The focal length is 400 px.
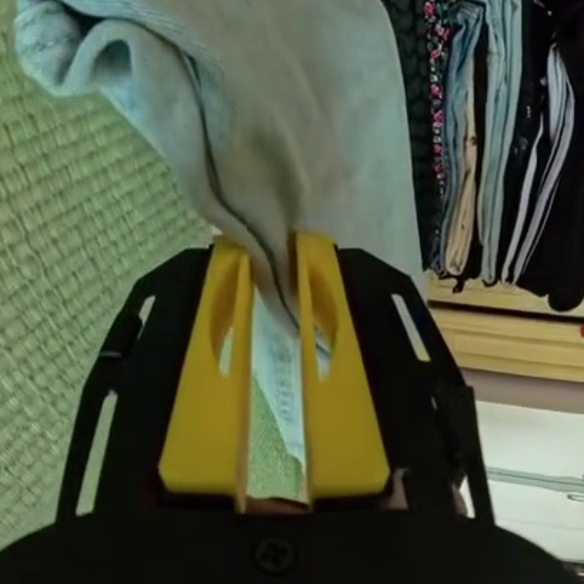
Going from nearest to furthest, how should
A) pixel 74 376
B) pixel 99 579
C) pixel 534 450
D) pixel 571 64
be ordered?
pixel 99 579, pixel 74 376, pixel 571 64, pixel 534 450

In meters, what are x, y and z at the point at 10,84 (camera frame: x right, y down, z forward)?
(-0.145, -0.103, 0.157)

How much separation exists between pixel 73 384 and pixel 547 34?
829 millimetres

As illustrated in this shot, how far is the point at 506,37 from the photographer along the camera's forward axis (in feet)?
1.760

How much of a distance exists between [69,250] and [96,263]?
2.1 centimetres

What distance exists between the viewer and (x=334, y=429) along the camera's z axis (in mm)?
74

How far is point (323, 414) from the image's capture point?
7.7 cm

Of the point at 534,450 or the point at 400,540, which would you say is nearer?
the point at 400,540

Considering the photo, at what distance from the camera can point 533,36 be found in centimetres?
53.7

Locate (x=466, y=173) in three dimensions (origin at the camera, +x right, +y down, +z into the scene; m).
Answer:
(0.341, -0.224, 0.720)

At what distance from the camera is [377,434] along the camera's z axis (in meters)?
0.073

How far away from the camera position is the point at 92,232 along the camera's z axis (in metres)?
0.220

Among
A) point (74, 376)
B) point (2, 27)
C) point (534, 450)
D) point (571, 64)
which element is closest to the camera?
point (2, 27)

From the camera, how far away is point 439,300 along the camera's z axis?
69.72 inches

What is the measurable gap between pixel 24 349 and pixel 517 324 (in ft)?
6.188

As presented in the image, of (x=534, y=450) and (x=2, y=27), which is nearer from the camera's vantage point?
(x=2, y=27)

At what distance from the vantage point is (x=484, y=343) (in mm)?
1851

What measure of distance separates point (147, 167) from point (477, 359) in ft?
6.767

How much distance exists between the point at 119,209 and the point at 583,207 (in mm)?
829

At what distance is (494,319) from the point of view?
1.692 m

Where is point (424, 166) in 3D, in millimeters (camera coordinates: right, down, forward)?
(258, -238, 727)

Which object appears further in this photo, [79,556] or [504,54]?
[504,54]

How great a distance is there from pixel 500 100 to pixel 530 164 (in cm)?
14.1
